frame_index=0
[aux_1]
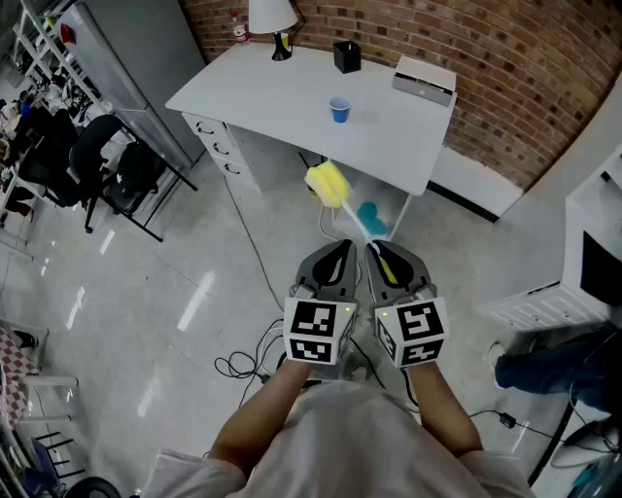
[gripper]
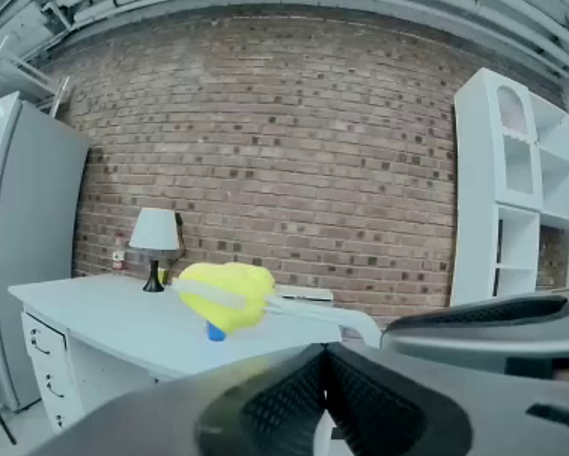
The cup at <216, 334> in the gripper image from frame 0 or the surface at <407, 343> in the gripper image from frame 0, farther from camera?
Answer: cup at <216, 334> in the gripper image from frame 0
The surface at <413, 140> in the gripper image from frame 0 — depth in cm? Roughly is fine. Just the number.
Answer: 102
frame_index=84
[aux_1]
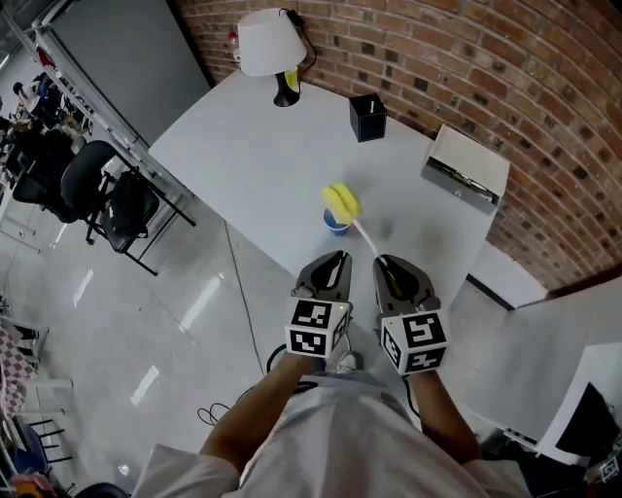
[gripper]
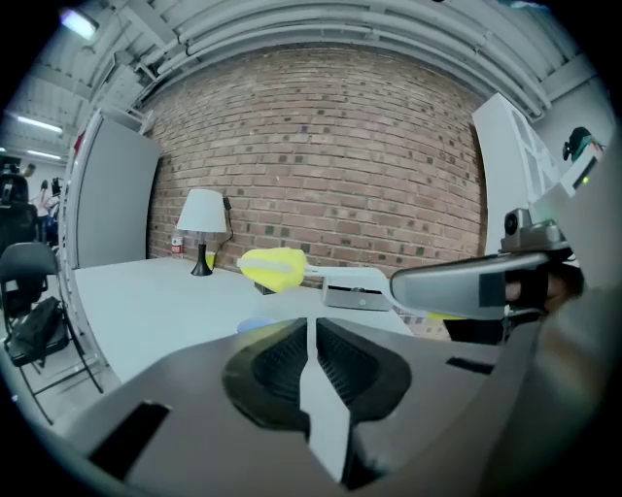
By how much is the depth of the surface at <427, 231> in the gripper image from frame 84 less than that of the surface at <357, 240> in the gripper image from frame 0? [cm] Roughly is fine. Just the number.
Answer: 42
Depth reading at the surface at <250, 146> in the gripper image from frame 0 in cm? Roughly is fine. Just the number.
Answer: 109
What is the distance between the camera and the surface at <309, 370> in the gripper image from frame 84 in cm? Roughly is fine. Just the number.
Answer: 22
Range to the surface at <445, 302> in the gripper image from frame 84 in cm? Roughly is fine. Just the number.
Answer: 7
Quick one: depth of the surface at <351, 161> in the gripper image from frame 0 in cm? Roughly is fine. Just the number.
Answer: 104
